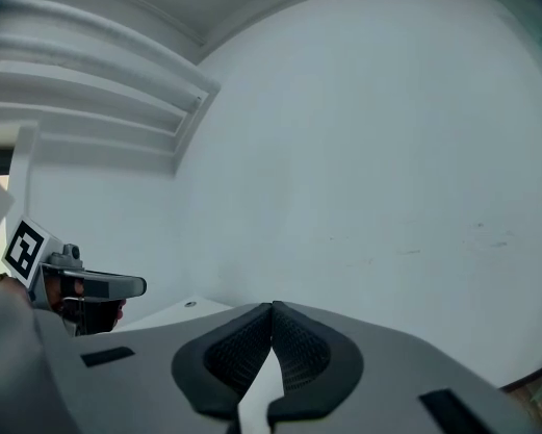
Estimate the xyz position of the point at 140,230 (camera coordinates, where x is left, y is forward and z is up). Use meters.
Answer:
(0.744, 0.752, -0.069)

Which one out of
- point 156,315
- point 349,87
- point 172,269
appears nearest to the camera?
point 349,87

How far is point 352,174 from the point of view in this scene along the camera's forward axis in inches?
18.01

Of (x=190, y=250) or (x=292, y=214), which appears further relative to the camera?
(x=190, y=250)

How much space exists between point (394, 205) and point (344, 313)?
1.315 ft

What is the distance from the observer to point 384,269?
0.41 meters

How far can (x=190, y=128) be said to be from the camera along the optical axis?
85.8cm

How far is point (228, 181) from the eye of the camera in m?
0.71

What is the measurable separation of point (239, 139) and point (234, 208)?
31.3 centimetres

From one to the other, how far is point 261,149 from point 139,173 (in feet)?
2.51

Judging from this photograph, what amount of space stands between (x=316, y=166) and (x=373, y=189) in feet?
0.66

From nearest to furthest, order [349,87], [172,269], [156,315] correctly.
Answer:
[349,87] < [156,315] < [172,269]

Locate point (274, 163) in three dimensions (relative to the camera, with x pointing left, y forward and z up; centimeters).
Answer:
(-1.1, 59.3, 20.6)

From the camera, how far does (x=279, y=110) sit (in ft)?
1.88

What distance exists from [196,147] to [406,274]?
1.12 meters

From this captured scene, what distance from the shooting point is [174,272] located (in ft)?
2.85

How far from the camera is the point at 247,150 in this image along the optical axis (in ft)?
2.14

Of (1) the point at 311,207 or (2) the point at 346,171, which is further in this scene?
(1) the point at 311,207

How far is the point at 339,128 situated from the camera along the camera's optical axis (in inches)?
18.41

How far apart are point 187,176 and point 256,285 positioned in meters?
0.73

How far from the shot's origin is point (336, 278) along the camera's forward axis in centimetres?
48.7

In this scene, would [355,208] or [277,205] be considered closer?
[355,208]

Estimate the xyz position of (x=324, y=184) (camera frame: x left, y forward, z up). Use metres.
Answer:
(-0.177, 0.504, 0.109)
